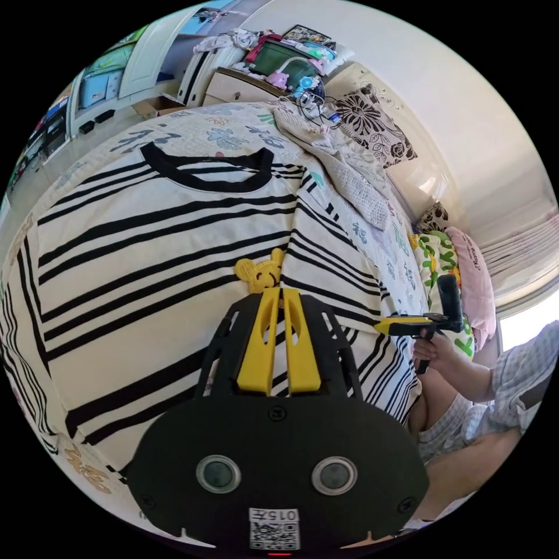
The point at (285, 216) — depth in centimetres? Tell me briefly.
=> Depth: 20.7 centimetres.
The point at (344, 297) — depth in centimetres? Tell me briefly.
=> Depth: 22.1 centimetres.
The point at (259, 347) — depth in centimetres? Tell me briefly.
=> Depth: 7.6 centimetres.
